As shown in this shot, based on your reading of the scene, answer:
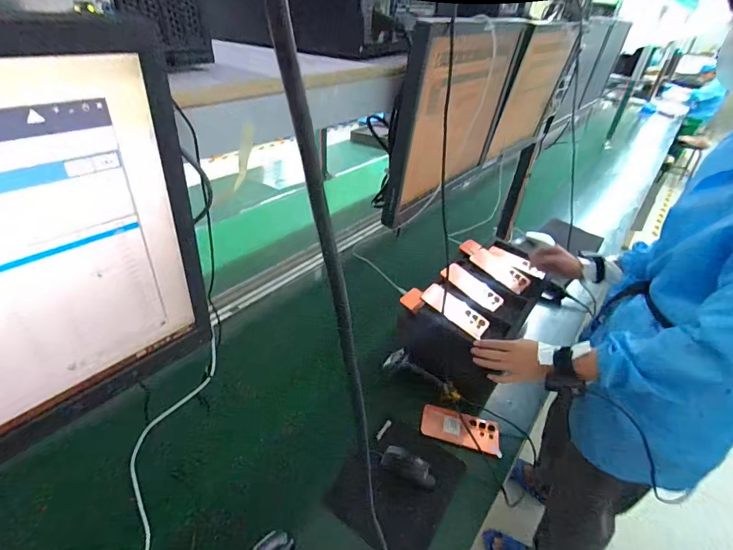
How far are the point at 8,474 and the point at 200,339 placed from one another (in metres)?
0.266

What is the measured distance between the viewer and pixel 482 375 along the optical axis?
0.839 metres

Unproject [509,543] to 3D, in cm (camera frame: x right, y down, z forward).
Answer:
(47.1, 88.5, 124.4)

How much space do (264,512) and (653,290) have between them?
0.817 metres

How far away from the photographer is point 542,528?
1.198 meters

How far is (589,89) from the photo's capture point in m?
1.389

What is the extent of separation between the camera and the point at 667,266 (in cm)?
70.7

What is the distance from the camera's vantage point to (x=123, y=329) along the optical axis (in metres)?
0.352

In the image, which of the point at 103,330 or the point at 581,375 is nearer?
the point at 103,330

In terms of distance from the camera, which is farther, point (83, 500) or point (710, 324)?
point (710, 324)

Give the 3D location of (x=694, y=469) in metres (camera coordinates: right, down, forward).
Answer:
(0.615, 0.364, 0.709)

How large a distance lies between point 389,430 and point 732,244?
0.680 m

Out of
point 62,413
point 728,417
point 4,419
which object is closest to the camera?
point 4,419

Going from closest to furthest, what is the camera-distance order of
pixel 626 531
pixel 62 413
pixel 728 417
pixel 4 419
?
pixel 4 419 → pixel 62 413 → pixel 728 417 → pixel 626 531

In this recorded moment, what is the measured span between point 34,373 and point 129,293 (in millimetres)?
93

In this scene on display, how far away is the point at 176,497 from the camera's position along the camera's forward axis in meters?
0.541

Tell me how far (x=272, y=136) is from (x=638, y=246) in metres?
0.884

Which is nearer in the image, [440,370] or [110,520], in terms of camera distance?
[110,520]

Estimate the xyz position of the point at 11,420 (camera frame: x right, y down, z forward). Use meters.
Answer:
(-0.292, 0.120, 0.311)

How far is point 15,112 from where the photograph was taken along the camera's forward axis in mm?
224

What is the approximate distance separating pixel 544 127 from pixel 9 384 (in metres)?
1.281

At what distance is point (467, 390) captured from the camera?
0.859 m

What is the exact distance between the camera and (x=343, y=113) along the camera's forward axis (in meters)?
0.522
